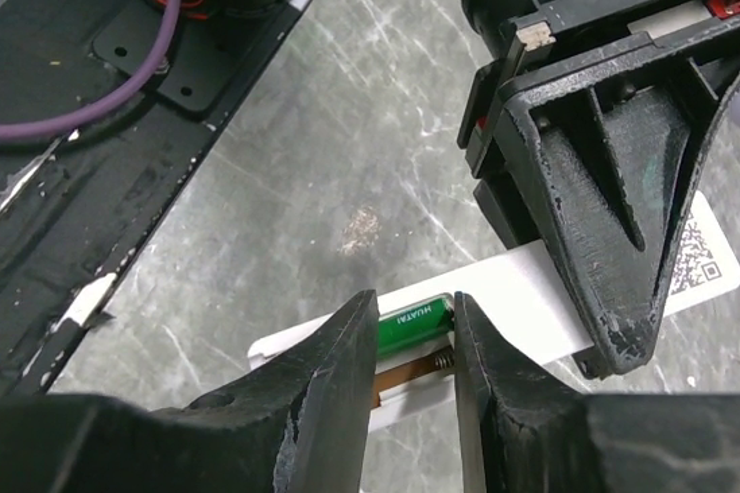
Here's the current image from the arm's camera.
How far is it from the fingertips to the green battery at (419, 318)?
0.4cm
